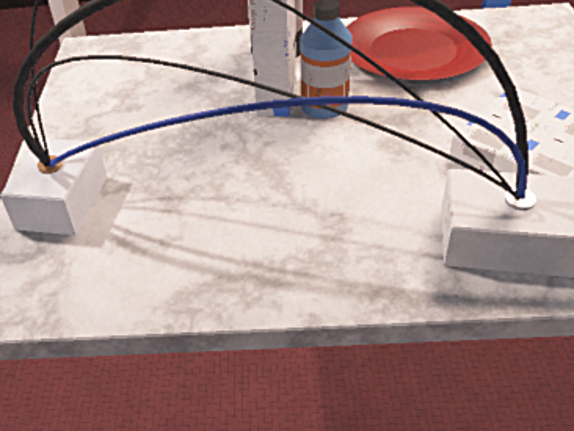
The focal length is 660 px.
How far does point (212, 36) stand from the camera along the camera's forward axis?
101.2 cm

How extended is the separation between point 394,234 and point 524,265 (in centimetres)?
12.6

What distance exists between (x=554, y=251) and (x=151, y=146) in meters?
0.468

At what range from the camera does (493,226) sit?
2.032 ft

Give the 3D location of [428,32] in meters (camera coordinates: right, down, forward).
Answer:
(0.206, -0.270, 0.990)

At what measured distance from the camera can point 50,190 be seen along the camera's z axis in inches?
26.37

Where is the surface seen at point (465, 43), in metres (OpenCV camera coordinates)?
(0.248, -0.243, 0.954)

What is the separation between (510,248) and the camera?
62.7cm

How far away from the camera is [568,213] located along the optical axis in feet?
2.066

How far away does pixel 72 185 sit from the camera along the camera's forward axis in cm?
67.7

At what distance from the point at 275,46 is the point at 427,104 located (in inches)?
11.20

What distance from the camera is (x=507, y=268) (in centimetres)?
64.5

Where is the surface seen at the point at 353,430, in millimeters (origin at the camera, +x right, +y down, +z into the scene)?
(151, 496, 1538)

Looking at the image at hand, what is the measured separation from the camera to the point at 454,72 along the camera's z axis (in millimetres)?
885

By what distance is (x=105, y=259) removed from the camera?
67.0cm
